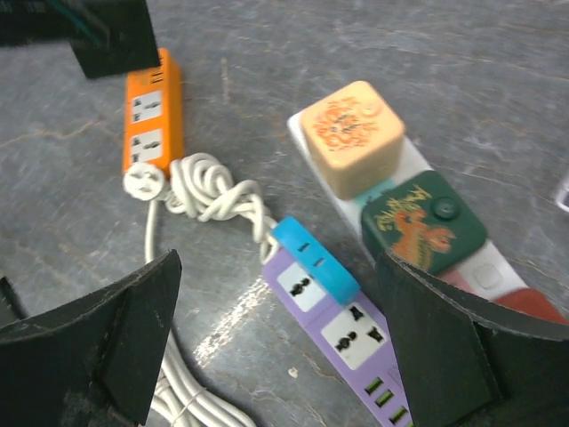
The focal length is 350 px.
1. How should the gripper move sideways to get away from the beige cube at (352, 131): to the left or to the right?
left
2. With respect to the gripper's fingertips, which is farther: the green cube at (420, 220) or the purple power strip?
the purple power strip
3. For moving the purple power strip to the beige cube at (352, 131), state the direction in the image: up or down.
up
